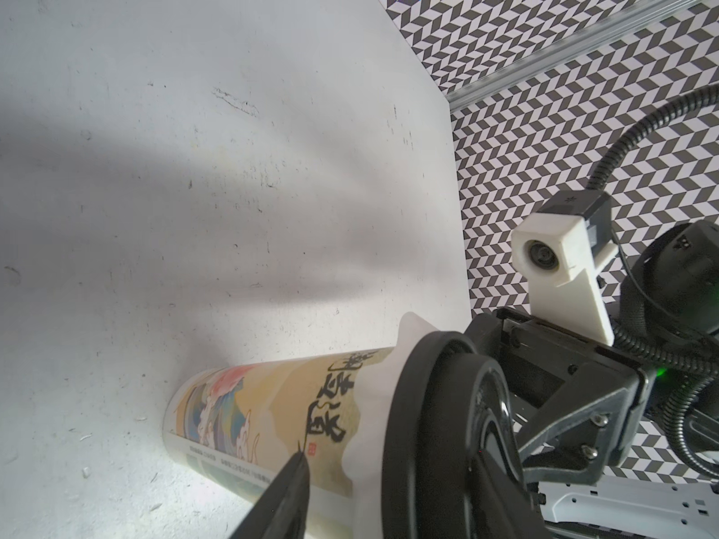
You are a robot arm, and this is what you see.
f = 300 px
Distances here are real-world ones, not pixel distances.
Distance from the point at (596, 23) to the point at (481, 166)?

31.5 centimetres

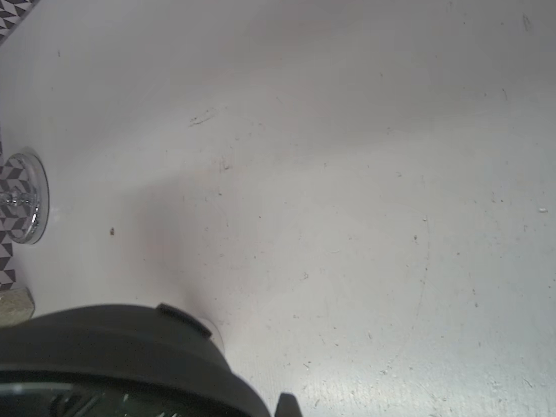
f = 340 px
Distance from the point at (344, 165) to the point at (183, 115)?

18.7 centimetres

